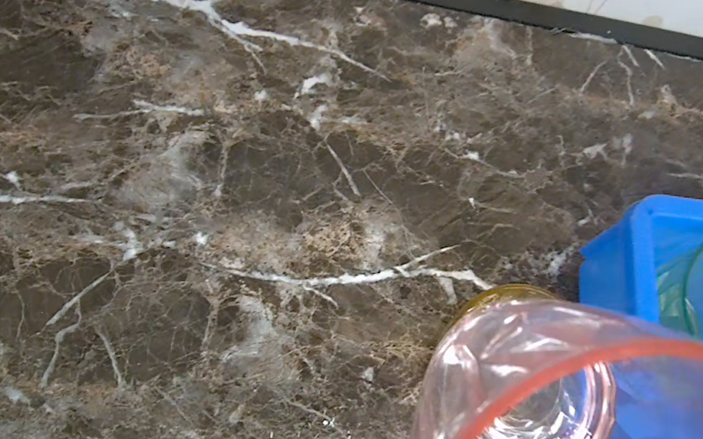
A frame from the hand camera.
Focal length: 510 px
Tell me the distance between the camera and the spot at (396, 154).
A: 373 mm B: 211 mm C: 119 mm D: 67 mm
A
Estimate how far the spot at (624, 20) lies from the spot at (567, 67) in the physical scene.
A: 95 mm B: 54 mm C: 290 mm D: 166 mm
A
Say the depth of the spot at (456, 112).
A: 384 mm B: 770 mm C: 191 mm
A
